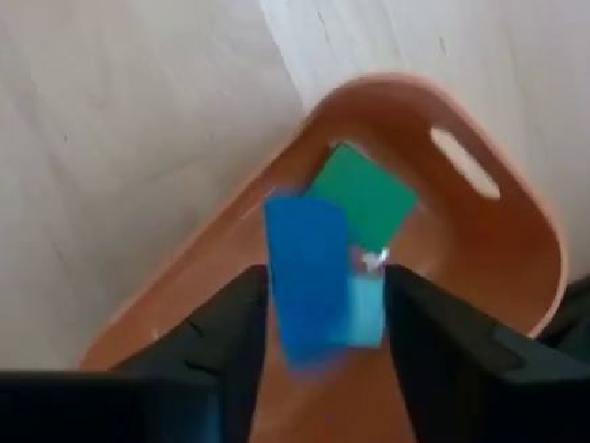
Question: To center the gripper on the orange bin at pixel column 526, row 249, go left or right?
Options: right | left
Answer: right

